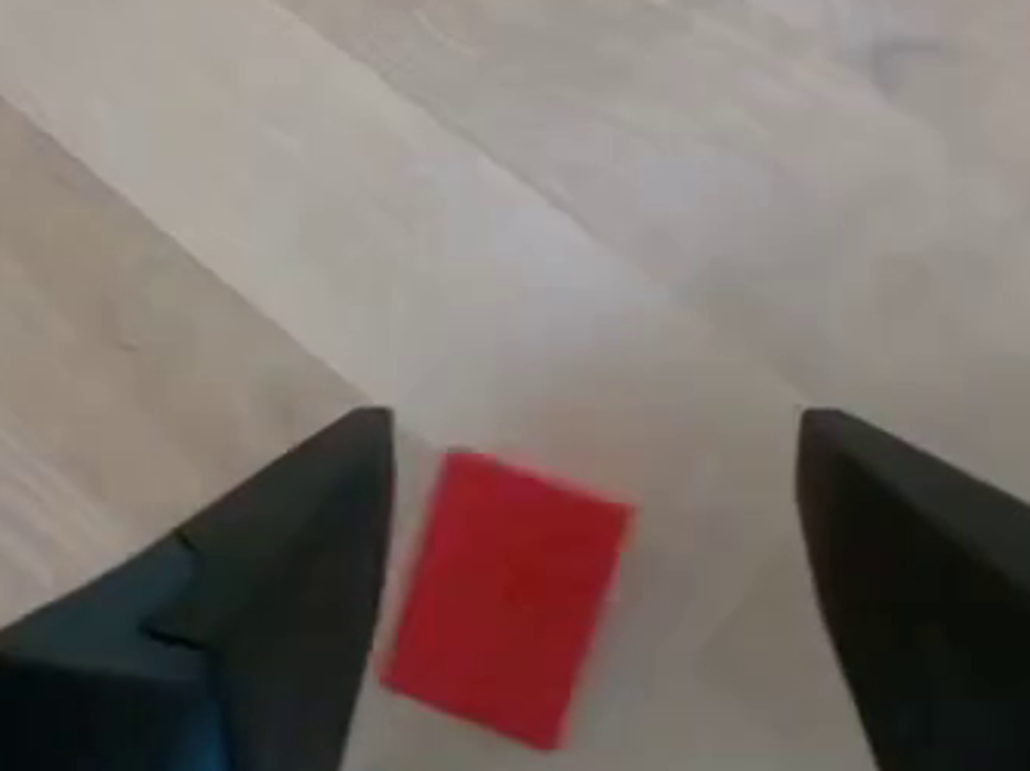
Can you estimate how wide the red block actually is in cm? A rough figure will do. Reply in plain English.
Somewhere near 3 cm.
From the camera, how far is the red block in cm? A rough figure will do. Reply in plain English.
Approximately 15 cm.
